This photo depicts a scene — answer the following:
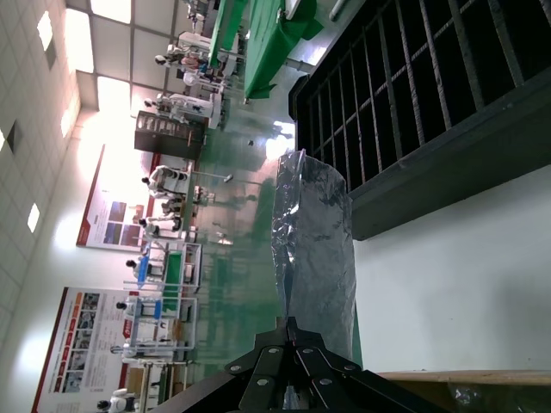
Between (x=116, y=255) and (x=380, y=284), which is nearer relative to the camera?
(x=380, y=284)

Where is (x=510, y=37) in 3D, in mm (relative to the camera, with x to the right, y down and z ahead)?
(235, -165, 329)

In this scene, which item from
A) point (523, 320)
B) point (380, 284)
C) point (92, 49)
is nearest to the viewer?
point (523, 320)

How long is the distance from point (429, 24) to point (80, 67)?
8.763 metres

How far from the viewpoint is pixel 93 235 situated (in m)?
7.261

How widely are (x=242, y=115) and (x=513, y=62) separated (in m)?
5.086

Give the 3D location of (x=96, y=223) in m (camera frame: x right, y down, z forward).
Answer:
(-3.866, 0.403, 7.362)

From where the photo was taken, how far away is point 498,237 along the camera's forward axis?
429 mm

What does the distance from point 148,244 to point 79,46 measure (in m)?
4.417

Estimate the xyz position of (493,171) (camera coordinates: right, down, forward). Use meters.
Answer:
(0.279, -0.042, 0.423)

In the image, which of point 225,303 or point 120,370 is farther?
point 120,370

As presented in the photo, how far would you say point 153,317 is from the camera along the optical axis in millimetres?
6261

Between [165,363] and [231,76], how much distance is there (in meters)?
5.362

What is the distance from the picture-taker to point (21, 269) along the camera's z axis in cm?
630.7

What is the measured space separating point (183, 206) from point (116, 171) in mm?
4028

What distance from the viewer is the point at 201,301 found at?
6102 mm

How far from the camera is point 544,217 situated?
1.258 ft

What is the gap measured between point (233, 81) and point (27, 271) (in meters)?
5.485

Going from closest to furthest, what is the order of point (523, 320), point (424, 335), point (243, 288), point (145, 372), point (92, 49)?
point (523, 320) → point (424, 335) → point (243, 288) → point (145, 372) → point (92, 49)

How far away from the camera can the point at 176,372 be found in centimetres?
598.7

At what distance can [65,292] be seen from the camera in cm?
671.0

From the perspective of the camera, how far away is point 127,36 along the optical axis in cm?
687.9
